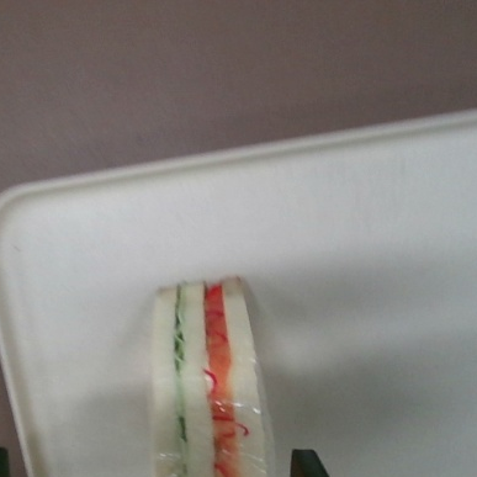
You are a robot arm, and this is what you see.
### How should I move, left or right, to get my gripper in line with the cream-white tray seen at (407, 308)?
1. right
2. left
1.

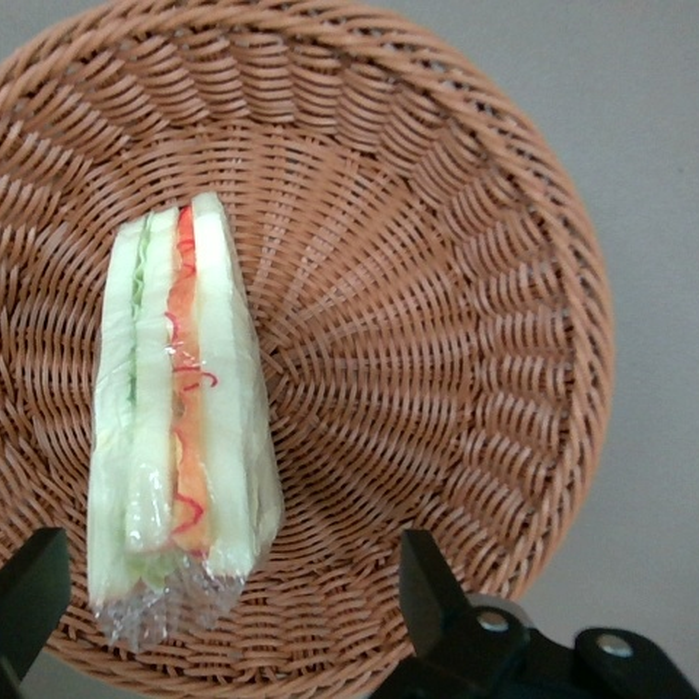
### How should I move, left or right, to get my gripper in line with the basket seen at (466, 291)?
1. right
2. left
1.

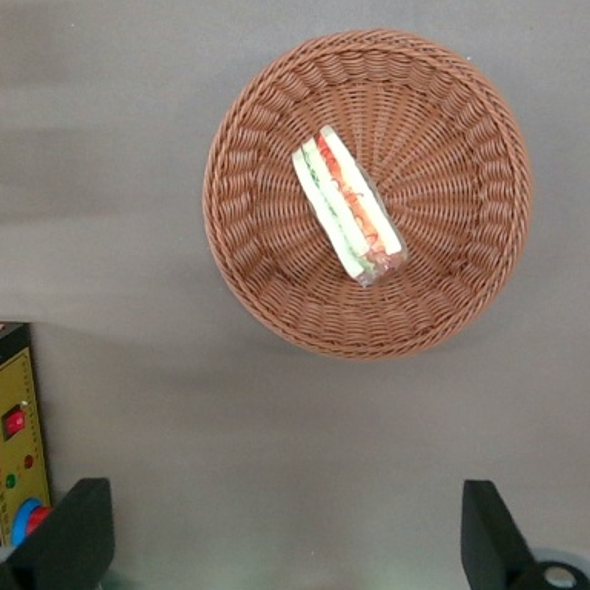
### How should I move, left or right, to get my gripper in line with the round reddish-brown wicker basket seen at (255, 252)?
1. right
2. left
2.

